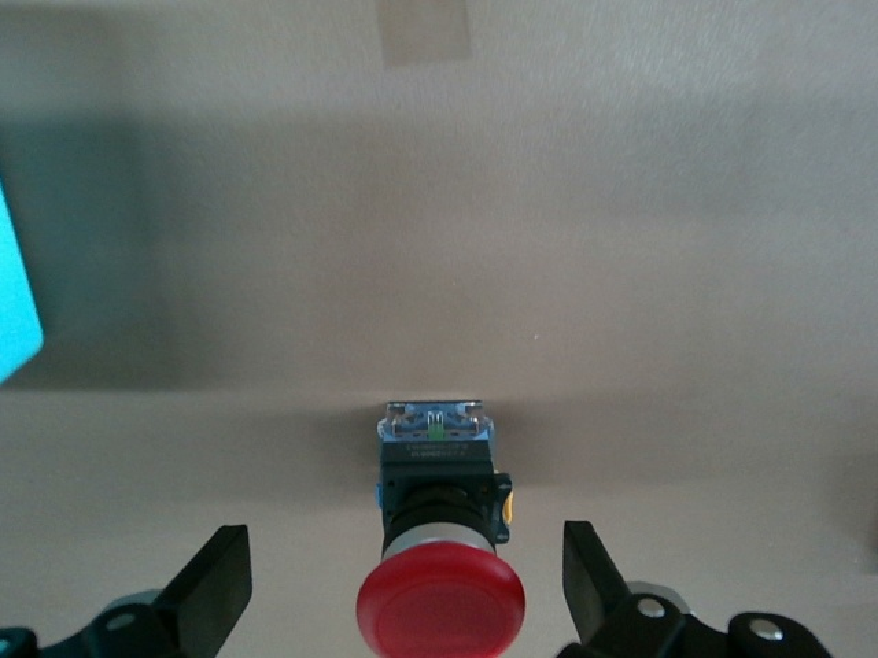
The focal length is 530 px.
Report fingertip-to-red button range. 4.0 cm
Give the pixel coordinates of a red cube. No red cube visible
